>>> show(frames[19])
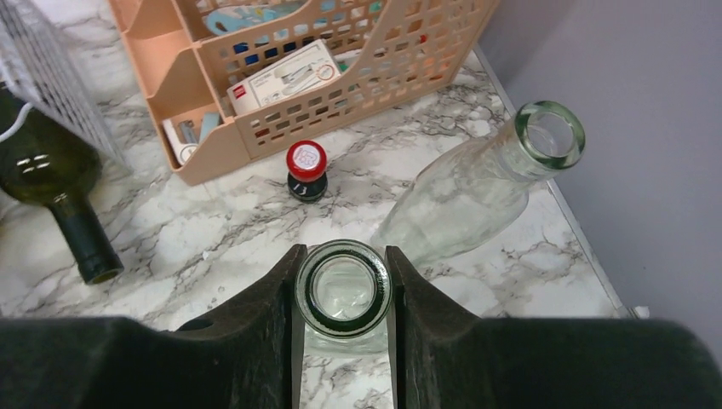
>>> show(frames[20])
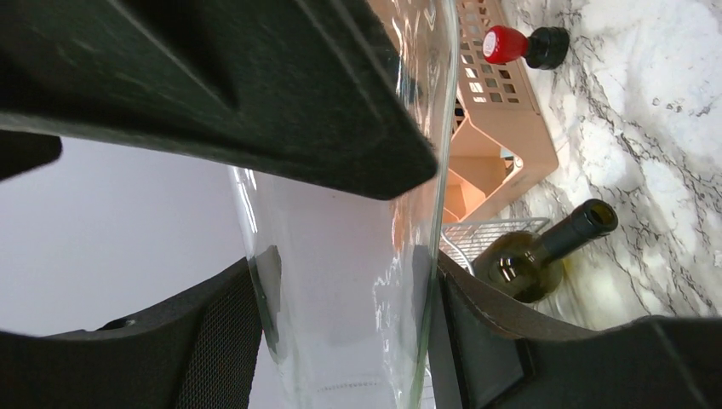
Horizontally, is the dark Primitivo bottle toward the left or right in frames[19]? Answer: left
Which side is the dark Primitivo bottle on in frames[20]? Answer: right
